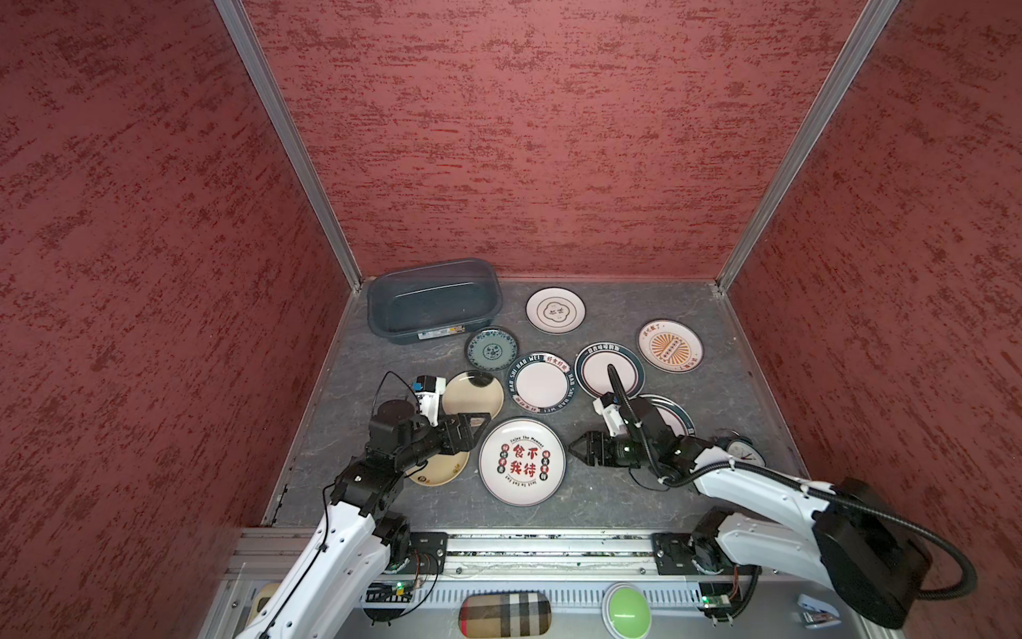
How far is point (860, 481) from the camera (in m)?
0.46
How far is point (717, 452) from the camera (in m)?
0.60
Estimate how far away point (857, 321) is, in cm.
78.6
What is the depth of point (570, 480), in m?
0.85
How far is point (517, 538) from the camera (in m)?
0.78
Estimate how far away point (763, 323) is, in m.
1.09
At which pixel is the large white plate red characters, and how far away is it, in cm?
(521, 461), 86.9 cm
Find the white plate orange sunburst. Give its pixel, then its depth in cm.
(672, 345), 108.4 cm
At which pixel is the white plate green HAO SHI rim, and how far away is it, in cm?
(538, 383), 100.4 cm
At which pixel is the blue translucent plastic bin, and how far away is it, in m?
(404, 304), 1.184 m
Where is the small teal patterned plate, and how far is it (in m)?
(491, 348), 1.075 m
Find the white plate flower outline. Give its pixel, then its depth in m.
(555, 310), 1.162 m
